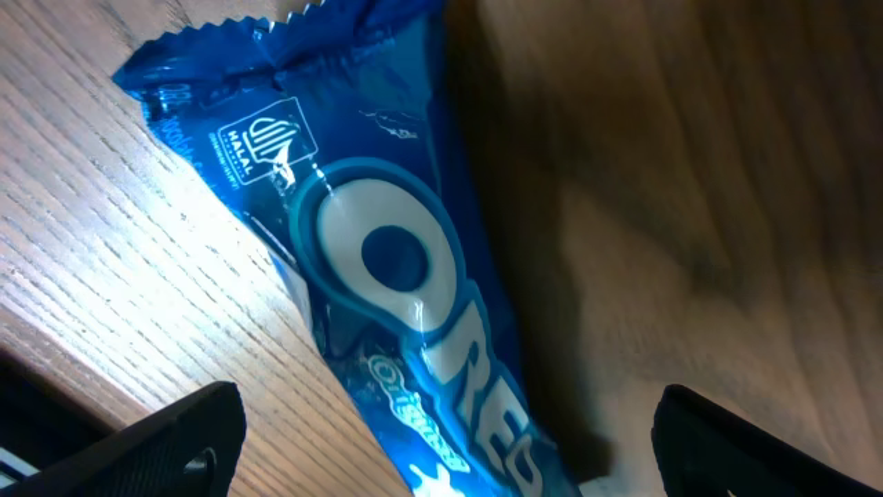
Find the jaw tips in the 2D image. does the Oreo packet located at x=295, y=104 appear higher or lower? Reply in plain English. The Oreo packet located at x=295, y=104 is higher in the 2D image.
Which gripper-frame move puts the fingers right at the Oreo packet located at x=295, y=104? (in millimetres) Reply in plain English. The gripper-frame move from the fingertips to the Oreo packet located at x=295, y=104 is 22 millimetres to the left, 62 millimetres up and 1 millimetre forward.
